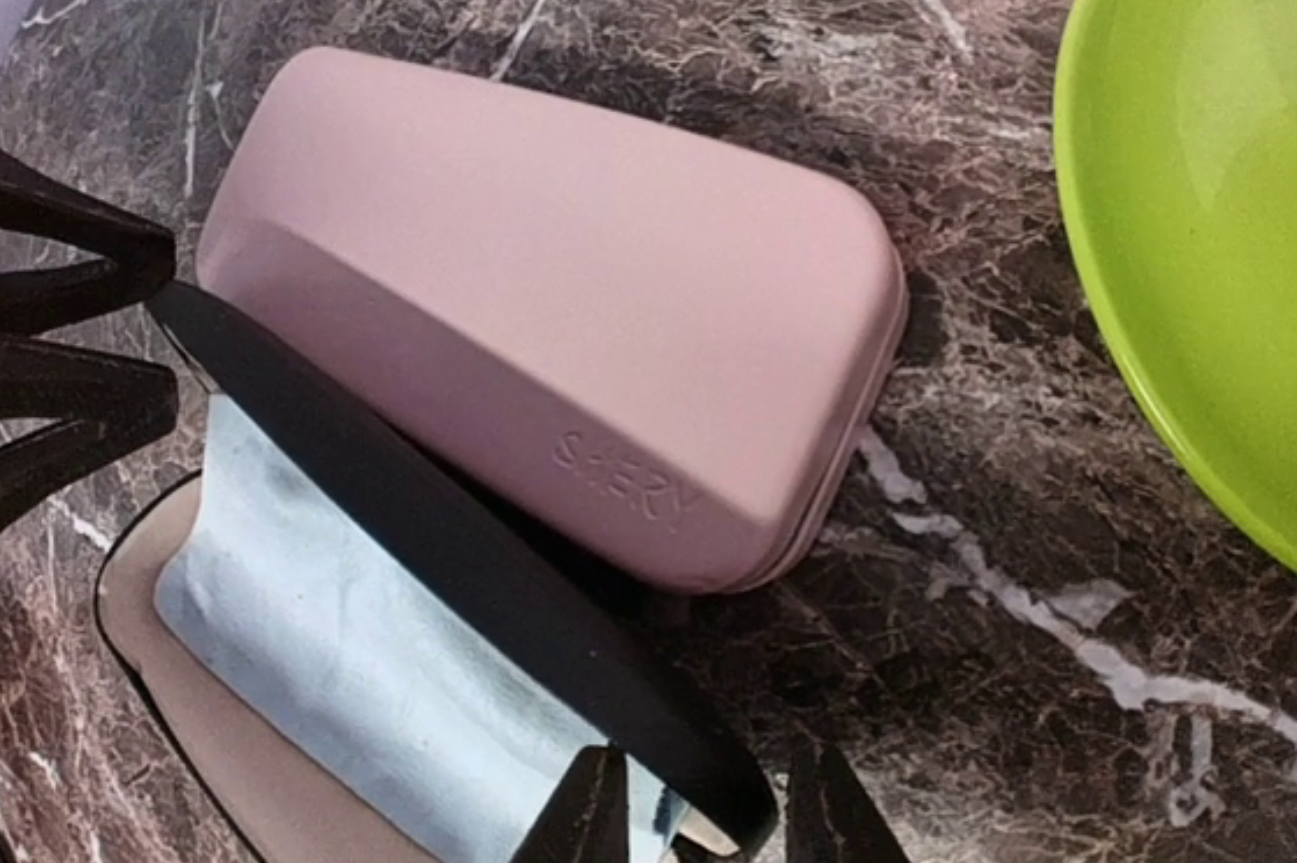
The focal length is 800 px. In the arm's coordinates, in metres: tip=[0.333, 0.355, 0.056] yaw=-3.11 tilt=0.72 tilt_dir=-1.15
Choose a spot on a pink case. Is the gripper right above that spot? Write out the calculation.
Pink case: at (636, 321)
Where the gripper would land: (707, 778)
Gap right in the image ≈ -0.015 m
Gap up in the image ≈ 0.066 m
Image right, in the arm's axes = (cos(yaw), sin(yaw)) = (cos(-3.11), sin(-3.11)) = (-1.000, -0.032)
Image up, in the arm's axes = (-sin(yaw), cos(yaw)) = (0.032, -1.000)
Move = gap right × image right + gap up × image up = -0.015 × (-1.000, -0.032) + 0.066 × (0.032, -1.000) = (0.017, -0.066) m
New position = tip + move = (0.333, 0.355) + (0.017, -0.066) = (0.350, 0.289) m
Distance to move = √(0.017² + (-0.066)²) = 0.068 m
Lined up (within 0.02 m)? 0.068 ≥ 0.02, so no
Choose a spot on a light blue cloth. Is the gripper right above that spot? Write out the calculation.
Light blue cloth: at (286, 599)
Where the gripper would land: (707, 778)
Gap right in the image ≈ -0.110 m
Gap up in the image ≈ 0.015 m
Image right, in the arm's axes = (cos(yaw), sin(yaw)) = (cos(-3.11), sin(-3.11)) = (-1.000, -0.032)
Image up, in the arm's axes = (-sin(yaw), cos(yaw)) = (0.032, -1.000)
Move = gap right × image right + gap up × image up = -0.110 × (-1.000, -0.032) + 0.015 × (0.032, -1.000) = (0.110, -0.011) m
New position = tip + move = (0.333, 0.355) + (0.110, -0.011) = (0.443, 0.344) m
Distance to move = √(0.110² + (-0.011)²) = 0.111 m
Lined up (within 0.02 m)? 0.111 ≥ 0.02, so no
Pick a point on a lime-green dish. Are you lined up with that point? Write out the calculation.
Lime-green dish: at (1270, 349)
Where the gripper would land: (707, 778)
Gap right in the image ≈ 0.089 m
Gap up in the image ≈ 0.059 m
Image right, in the arm's axes = (cos(yaw), sin(yaw)) = (cos(-3.11), sin(-3.11)) = (-1.000, -0.032)
Image up, in the arm's axes = (-sin(yaw), cos(yaw)) = (0.032, -1.000)
Move = gap right × image right + gap up × image up = 0.089 × (-1.000, -0.032) + 0.059 × (0.032, -1.000) = (-0.087, -0.062) m
New position = tip + move = (0.333, 0.355) + (-0.087, -0.062) = (0.246, 0.293) m
Distance to move = √((-0.087)² + (-0.062)²) = 0.107 m
Lined up (within 0.02 m)? 0.107 ≥ 0.02, so no
